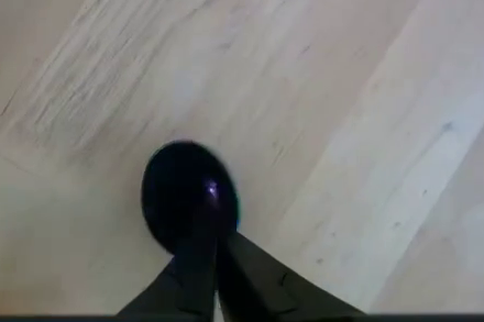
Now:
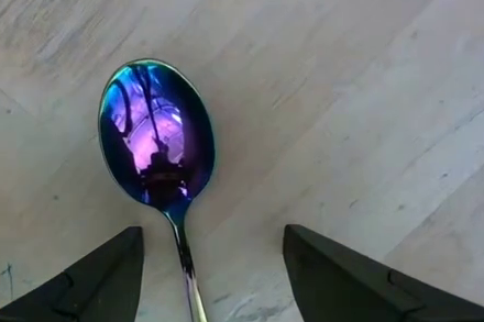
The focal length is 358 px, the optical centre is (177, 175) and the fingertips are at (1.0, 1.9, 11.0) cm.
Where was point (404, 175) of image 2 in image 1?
[393, 197]
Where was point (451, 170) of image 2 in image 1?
[429, 186]
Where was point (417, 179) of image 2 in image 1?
[404, 198]
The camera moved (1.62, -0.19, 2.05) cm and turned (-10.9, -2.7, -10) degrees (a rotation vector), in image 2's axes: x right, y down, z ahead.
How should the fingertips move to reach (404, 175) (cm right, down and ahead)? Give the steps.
Match in image 1: (393, 197)
Lens distortion: small
With the camera's turn undone = (393, 197) rotated by (10.9, 2.7, 10) degrees = (414, 168)
Shift in x = 414 - 404 = 10 px
Pixels from centre = 414 - 177 = 237 px
Depth = (focal length × move right - pixels from centre × move ahead) / shift = (358 × 1.62 - 237 × 2.05) / 10 = (579.96 - 485.85) / 10 = 94.11 / 10 = 9.4 cm
Right of the camera = (x - centre x) × depth / focal length = (404 - 177) × 9.4 / 358 = 6.0 cm
Down from the camera = (y - centre y) × depth / focal length = (175 - 175) × 9.4 / 358 = 0.0 cm
From the fingertips = (right, down, depth) - fingertips = (6.0, 0.0, 9.4) - (1.0, 1.9, 11.0) = (5.0, -1.9, -1.6) cm
If I closed now, would that point be between the fingertips? no
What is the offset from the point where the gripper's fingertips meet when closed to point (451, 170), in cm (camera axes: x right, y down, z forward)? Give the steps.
Match in image 1: (429, 186)
Lens distortion: small
With the camera's turn undone = (429, 186) rotated by (10.9, 2.7, 10) degrees = (455, 164)
Shift in y = 164 - 170 = -6 px, too small to triangulate
Depth by eye ≈ 9.0 cm
Right of the camera = (x - centre x) × depth / focal length = (451 - 177) × 9.0 / 358 = 6.9 cm
Down from the camera = (y - centre y) × depth / focal length = (170 - 175) × 9.0 / 358 = -0.1 cm
From the fingertips = (right, down, depth) - fingertips = (6.9, -0.1, 9.0) - (1.0, 1.9, 11.0) = (5.9, -2.0, -2.0) cm
If I closed now, would that point be between the fingertips? no
